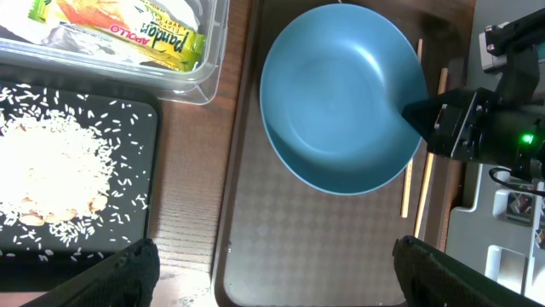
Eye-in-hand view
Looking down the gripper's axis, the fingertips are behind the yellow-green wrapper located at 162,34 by 219 mm.
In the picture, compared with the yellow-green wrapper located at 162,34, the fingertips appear lower.
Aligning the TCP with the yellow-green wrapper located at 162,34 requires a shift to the left.
